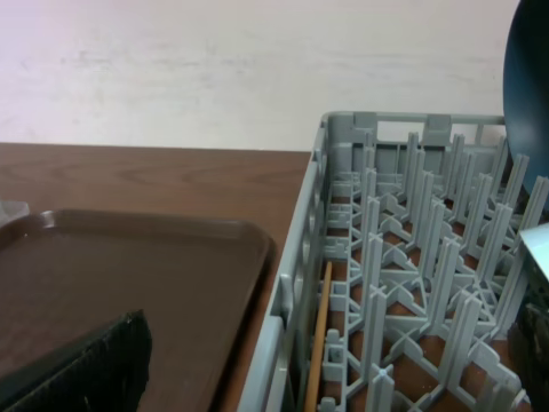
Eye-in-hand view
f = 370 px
end effector tip to the brown tray seen at (72, 267) distance = 369 mm.
